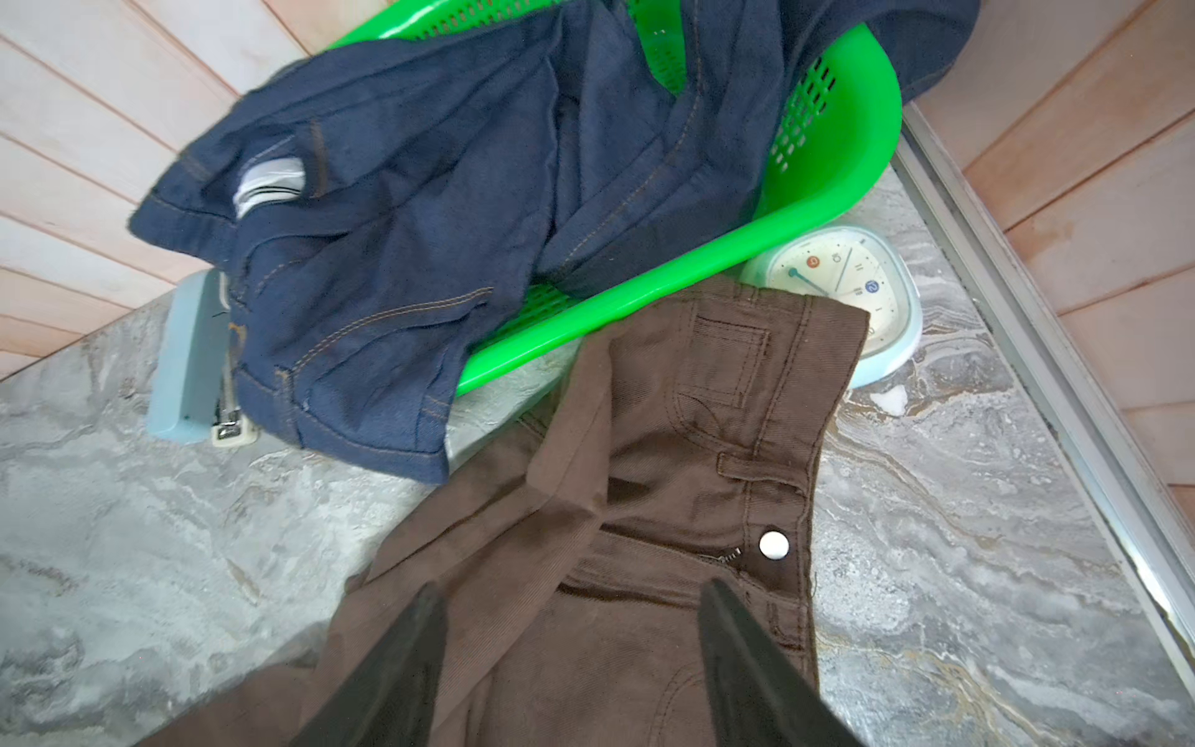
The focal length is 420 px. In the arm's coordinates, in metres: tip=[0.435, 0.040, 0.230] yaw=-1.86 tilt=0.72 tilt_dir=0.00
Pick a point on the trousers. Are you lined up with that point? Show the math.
Trousers: pixel (624, 499)
Going straight down, the gripper lands at: (634, 512)
Offset right in the image ≈ -0.006 m
Offset up in the image ≈ 0.007 m
Image right, in the arm's axes = (cos(yaw), sin(yaw)) = (cos(-1.86), sin(-1.86)) = (-0.285, -0.958)
Image up, in the arm's axes = (-sin(yaw), cos(yaw)) = (0.958, -0.285)
Move = offset right · image right + offset up · image up = -0.006 · (-0.285, -0.958) + 0.007 · (0.958, -0.285) = (0.008, 0.004) m
Goal = tip + move = (0.435, 0.040) + (0.008, 0.004) = (0.443, 0.044) m
Distance to move = √(0.008² + 0.004²) = 0.009 m
Lined up (within 0.02 m)? 0.009 < 0.02, so yes
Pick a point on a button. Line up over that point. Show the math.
Button: pixel (773, 543)
Going straight down, the gripper lands at: (634, 512)
Offset right in the image ≈ 0.085 m
Offset up in the image ≈ -0.016 m
Image right, in the arm's axes = (cos(yaw), sin(yaw)) = (cos(-1.86), sin(-1.86)) = (-0.285, -0.958)
Image up, in the arm's axes = (-sin(yaw), cos(yaw)) = (0.958, -0.285)
Move = offset right · image right + offset up · image up = 0.085 · (-0.285, -0.958) + (-0.016) · (0.958, -0.285) = (-0.040, -0.077) m
Goal = tip + move = (0.435, 0.040) + (-0.040, -0.077) = (0.395, -0.037) m
Distance to move = √((-0.040)² + (-0.077)²) = 0.087 m
Lined up to begin with (within 0.02 m)? 0.087 ≥ 0.02, so no
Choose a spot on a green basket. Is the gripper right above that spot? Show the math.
Green basket: pixel (840, 126)
Going straight down, the gripper lands at: (634, 512)
Offset right in the image ≈ 0.127 m
Offset up in the image ≈ 0.201 m
Image right, in the arm's axes = (cos(yaw), sin(yaw)) = (cos(-1.86), sin(-1.86)) = (-0.285, -0.958)
Image up, in the arm's axes = (-sin(yaw), cos(yaw)) = (0.958, -0.285)
Move = offset right · image right + offset up · image up = 0.127 · (-0.285, -0.958) + 0.201 · (0.958, -0.285) = (0.156, -0.179) m
Goal = tip + move = (0.435, 0.040) + (0.156, -0.179) = (0.591, -0.139) m
Distance to move = √(0.156² + (-0.179)²) = 0.237 m
Lined up (within 0.02 m)? 0.237 ≥ 0.02, so no
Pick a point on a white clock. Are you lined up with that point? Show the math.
White clock: pixel (840, 263)
Going straight down, the gripper lands at: (634, 512)
Offset right in the image ≈ 0.139 m
Offset up in the image ≈ 0.148 m
Image right, in the arm's axes = (cos(yaw), sin(yaw)) = (cos(-1.86), sin(-1.86)) = (-0.285, -0.958)
Image up, in the arm's axes = (-sin(yaw), cos(yaw)) = (0.958, -0.285)
Move = offset right · image right + offset up · image up = 0.139 · (-0.285, -0.958) + 0.148 · (0.958, -0.285) = (0.102, -0.175) m
Goal = tip + move = (0.435, 0.040) + (0.102, -0.175) = (0.537, -0.135) m
Distance to move = √(0.102² + (-0.175)²) = 0.203 m
Lined up (within 0.02 m)? 0.203 ≥ 0.02, so no
